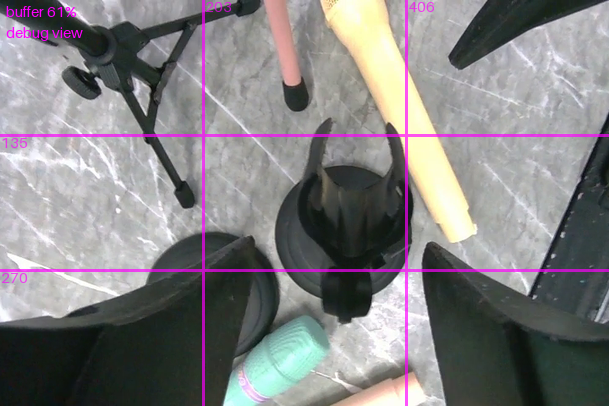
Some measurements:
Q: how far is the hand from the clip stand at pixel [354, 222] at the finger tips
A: 0.013 metres
